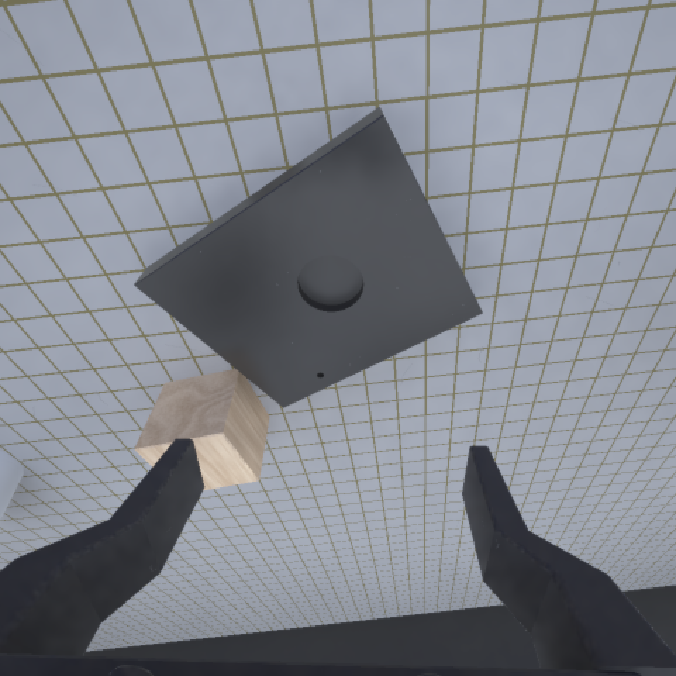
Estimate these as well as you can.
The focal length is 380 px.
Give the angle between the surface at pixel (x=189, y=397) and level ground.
90 deg
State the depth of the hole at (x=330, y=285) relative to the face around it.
6 mm
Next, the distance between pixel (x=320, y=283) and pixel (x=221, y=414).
93 mm
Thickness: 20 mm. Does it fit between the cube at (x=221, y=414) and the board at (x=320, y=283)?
nope
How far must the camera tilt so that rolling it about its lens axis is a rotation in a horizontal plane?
40 deg
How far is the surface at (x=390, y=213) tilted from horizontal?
0 deg
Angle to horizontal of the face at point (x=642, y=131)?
0 deg
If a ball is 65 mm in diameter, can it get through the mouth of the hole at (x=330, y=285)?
nope
